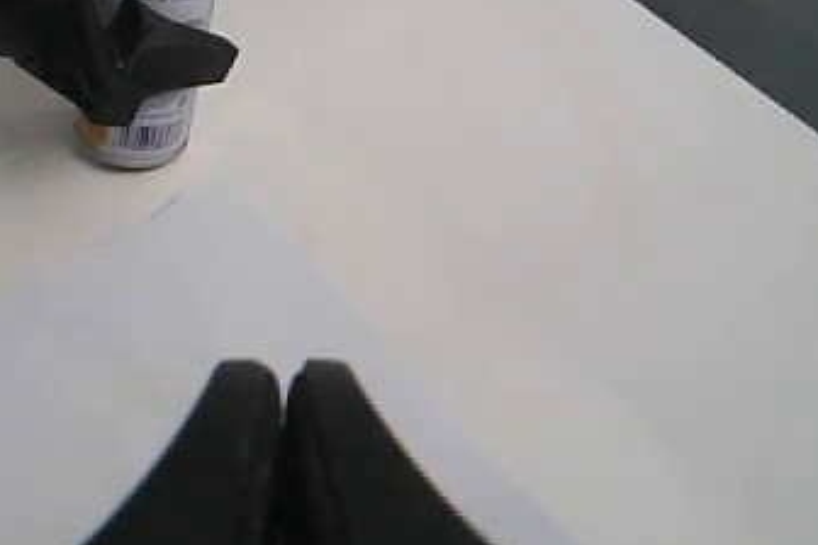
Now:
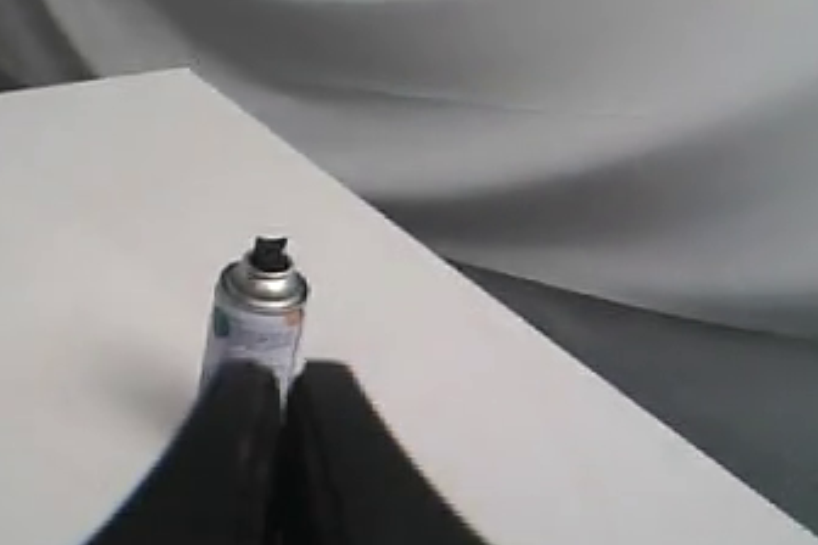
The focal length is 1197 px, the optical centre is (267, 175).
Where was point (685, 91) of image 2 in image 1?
out of view
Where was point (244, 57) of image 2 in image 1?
out of view
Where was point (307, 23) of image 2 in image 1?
out of view
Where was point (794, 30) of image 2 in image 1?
out of view
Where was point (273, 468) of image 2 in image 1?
on the gripper
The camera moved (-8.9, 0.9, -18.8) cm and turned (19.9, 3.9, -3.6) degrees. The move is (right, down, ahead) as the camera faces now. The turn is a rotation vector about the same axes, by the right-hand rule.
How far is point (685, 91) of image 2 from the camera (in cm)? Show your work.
Match in image 1: out of view, so can't triangulate
Depth: about 109.0 cm
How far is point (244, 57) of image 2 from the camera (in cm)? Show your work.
Match in image 1: out of view, so can't triangulate
Depth: about 157.7 cm
